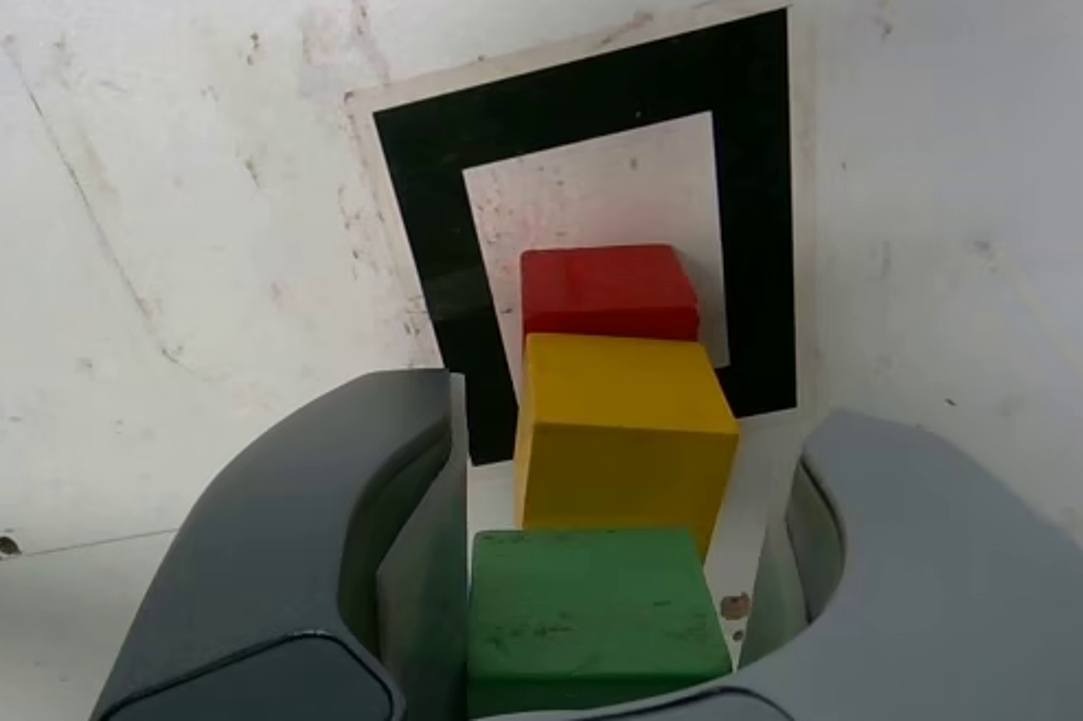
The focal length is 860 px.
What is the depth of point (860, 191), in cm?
21.2
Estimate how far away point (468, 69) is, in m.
0.200
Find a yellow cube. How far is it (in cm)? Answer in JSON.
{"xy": [623, 439], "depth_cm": 16.5}
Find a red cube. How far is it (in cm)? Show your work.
Position in the image: (612, 294)
Endpoints: (520, 292), (696, 292)
Size in pixels = 696 - 520 = 176 px
Physical size: about 4.1 cm
Depth = focal length * physical size / size in pixels = 860 * 4.1 / 176 = 20.0 cm
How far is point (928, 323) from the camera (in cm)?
23.1
